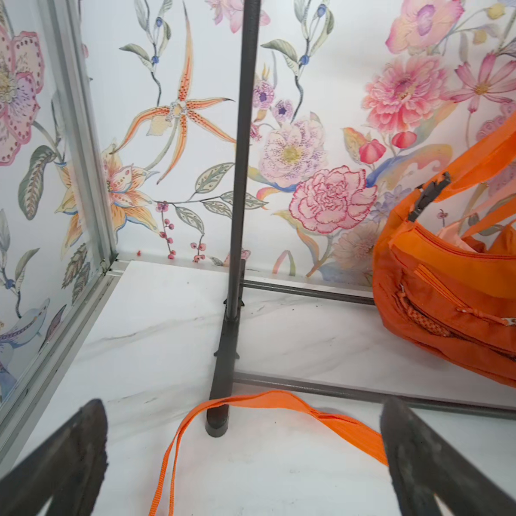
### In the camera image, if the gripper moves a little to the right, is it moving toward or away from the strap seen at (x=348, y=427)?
Toward.

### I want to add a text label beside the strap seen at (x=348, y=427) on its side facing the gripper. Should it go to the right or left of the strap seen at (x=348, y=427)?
Left.

